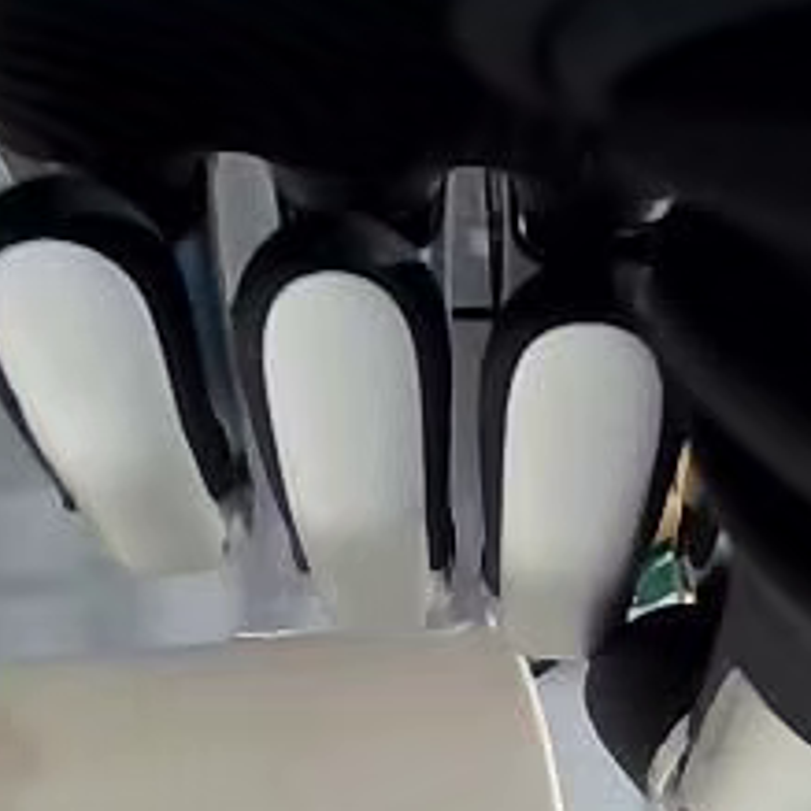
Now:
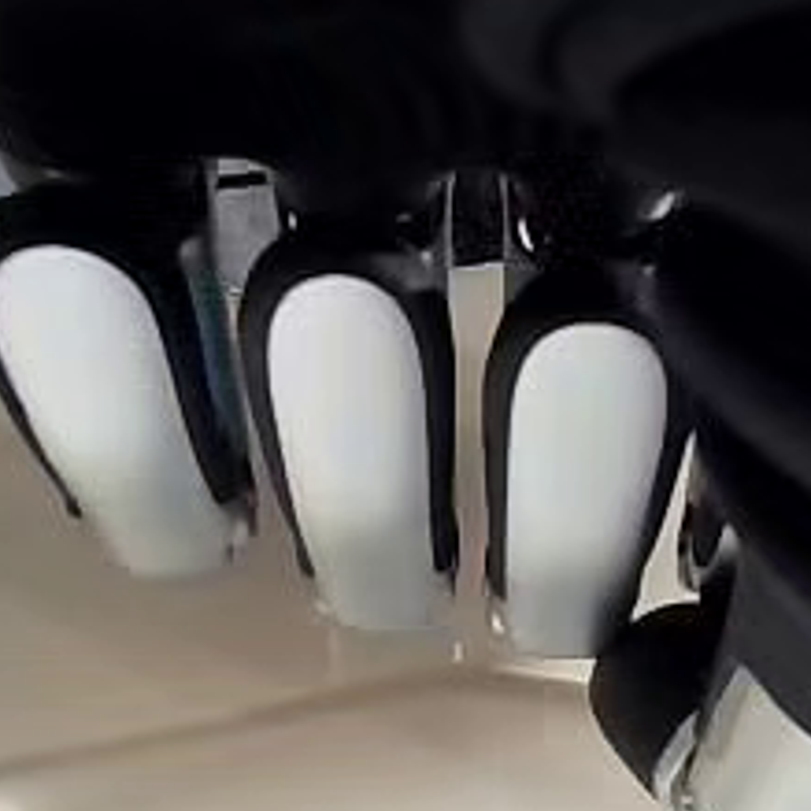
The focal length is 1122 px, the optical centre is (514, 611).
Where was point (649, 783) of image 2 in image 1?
on the gripper
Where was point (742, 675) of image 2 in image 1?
on the gripper
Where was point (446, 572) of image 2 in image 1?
on the gripper
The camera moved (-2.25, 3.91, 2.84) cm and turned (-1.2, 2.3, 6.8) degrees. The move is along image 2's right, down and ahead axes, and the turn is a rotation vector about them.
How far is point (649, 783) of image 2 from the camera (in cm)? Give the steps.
Same point in image 1: it moves with the camera, so can't triangulate
Depth ≈ 10.7 cm
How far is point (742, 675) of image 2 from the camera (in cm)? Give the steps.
Same point in image 1: it moves with the camera, so can't triangulate
Depth ≈ 8.9 cm
